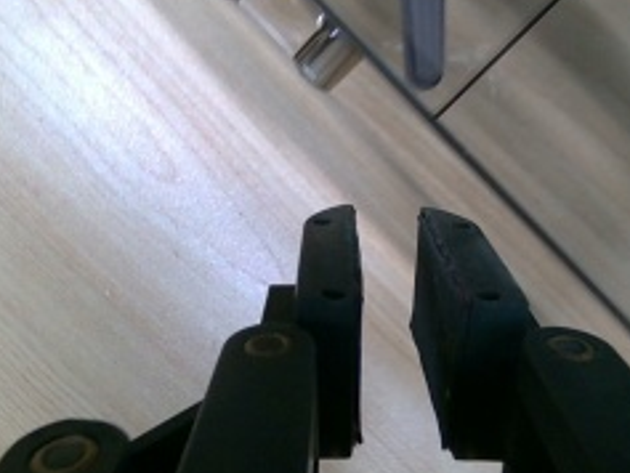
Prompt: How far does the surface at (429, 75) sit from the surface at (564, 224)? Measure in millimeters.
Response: It comes to 66 mm.

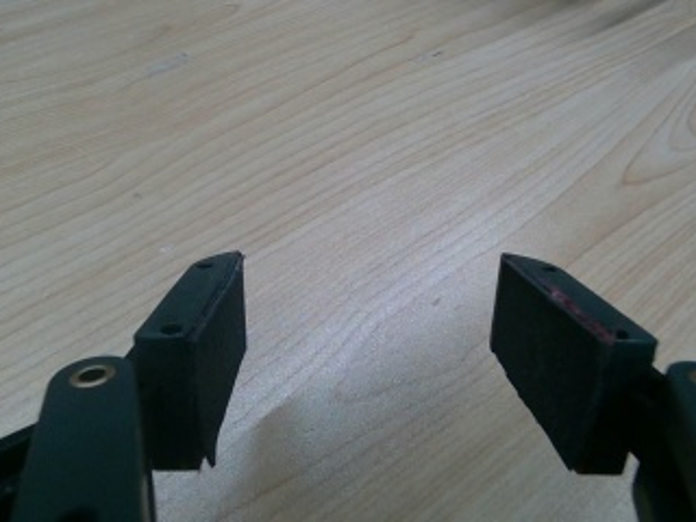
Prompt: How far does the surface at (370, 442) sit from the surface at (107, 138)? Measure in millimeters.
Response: It comes to 173 mm.

